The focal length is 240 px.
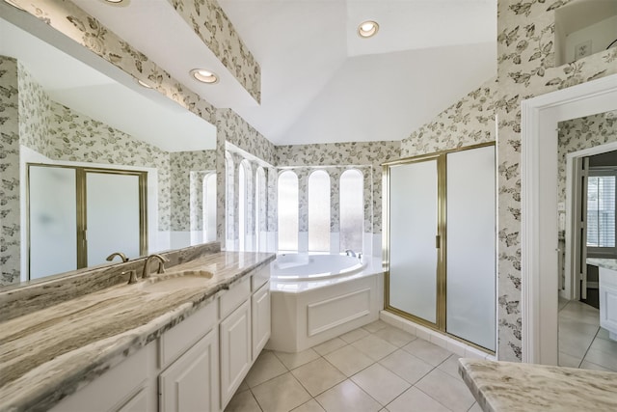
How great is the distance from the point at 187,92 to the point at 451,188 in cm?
243

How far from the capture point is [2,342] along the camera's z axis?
0.66 metres

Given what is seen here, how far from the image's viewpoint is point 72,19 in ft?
3.42

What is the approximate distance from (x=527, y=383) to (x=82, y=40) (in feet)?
6.72

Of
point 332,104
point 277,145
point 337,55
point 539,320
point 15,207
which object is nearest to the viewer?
point 15,207

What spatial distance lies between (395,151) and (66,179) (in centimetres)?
362

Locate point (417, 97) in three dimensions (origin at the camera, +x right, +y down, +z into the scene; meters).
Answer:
(1.39, -1.37, 2.98)

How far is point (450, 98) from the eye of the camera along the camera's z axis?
9.57 ft

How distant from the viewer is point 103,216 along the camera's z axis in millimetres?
1193

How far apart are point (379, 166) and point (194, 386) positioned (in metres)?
3.42

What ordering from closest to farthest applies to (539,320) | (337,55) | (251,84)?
(539,320) < (251,84) < (337,55)

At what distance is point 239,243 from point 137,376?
7.81 ft

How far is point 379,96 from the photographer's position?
9.92 ft

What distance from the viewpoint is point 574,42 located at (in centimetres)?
137

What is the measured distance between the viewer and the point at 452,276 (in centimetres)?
222

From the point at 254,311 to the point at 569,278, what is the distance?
2.02 metres

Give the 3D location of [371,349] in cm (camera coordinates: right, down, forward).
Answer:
(58, 131, 214)

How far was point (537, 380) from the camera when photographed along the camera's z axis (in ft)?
1.97

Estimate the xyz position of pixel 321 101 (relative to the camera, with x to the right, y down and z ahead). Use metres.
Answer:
(0.17, -1.39, 3.13)

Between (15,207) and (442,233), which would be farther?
(442,233)

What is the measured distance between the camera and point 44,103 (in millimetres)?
938

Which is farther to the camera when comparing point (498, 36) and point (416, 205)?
point (416, 205)
